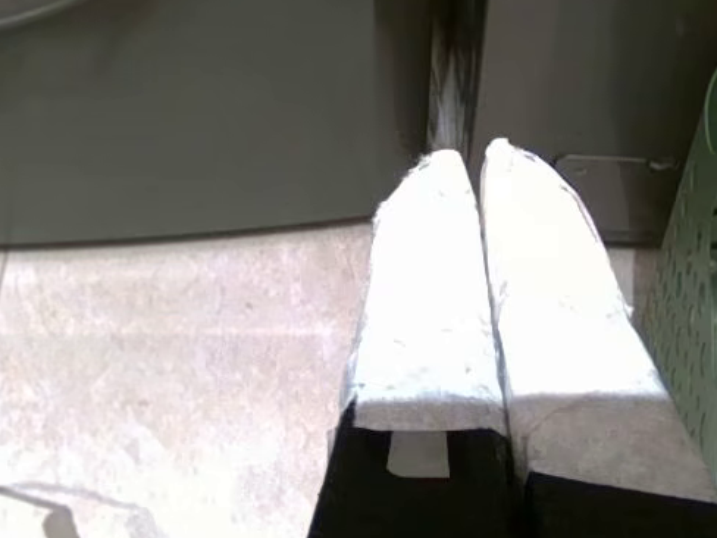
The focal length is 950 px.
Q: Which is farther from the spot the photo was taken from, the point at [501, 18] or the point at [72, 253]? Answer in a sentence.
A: The point at [72, 253], it's more distant.
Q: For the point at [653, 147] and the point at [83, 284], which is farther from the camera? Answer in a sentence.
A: The point at [83, 284], it's more distant.
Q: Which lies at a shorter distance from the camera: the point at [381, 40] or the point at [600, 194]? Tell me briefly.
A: The point at [381, 40], I think.
